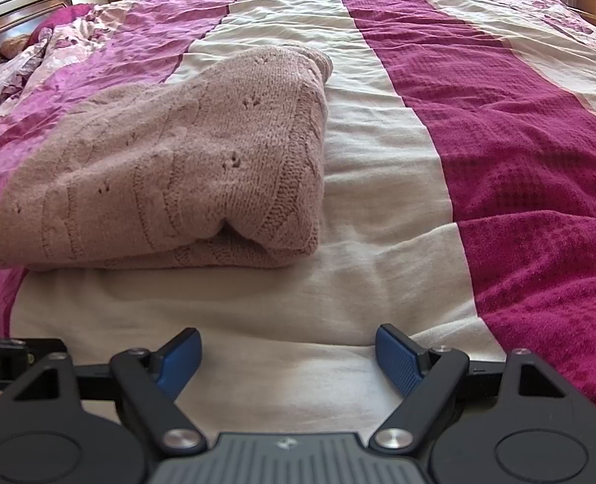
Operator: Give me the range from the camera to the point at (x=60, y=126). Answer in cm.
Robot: 23 cm.
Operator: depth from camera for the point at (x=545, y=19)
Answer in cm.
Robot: I'd say 51 cm.
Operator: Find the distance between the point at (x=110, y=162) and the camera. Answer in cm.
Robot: It's 19 cm away.
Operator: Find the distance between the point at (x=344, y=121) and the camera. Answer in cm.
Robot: Somewhere near 25 cm.
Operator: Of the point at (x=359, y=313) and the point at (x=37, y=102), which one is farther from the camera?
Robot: The more distant is the point at (x=37, y=102).
